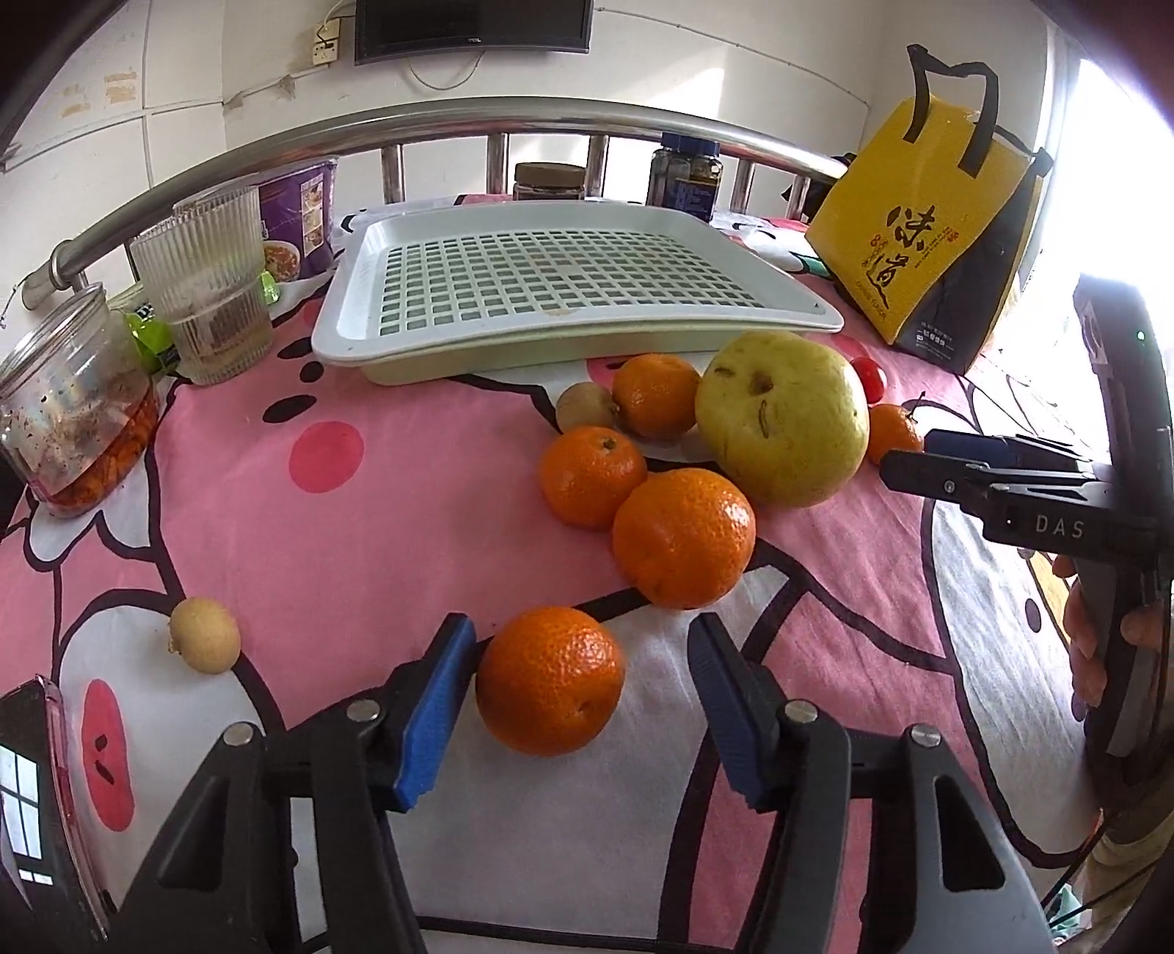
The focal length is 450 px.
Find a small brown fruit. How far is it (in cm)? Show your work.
Pixel: (585, 405)
Edge pixels: (555, 409), (613, 403)
Apparent size = √((613 − 555)² + (409 − 403)²) = 58 px
Physical size ≈ 2.4 cm
Depth = focal length × physical size / apparent size = 450 × 2.4 / 58 = 18.6 cm
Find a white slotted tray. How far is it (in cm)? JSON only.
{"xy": [438, 293], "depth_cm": 25.2}
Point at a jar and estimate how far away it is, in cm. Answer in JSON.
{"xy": [687, 170], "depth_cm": 34.8}
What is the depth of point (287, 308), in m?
0.250
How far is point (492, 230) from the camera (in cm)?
34.0
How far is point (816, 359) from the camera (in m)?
0.137
